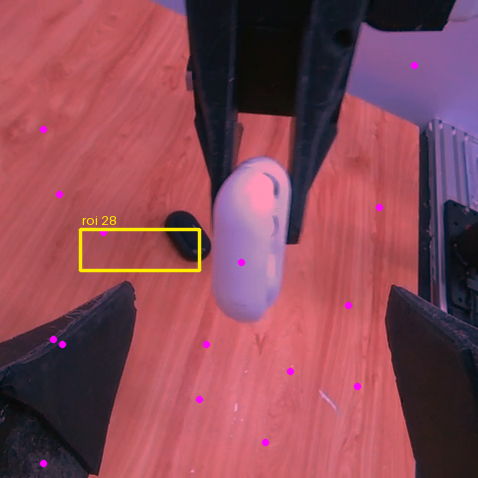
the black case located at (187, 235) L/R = left
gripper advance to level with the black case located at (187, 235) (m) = 0.234
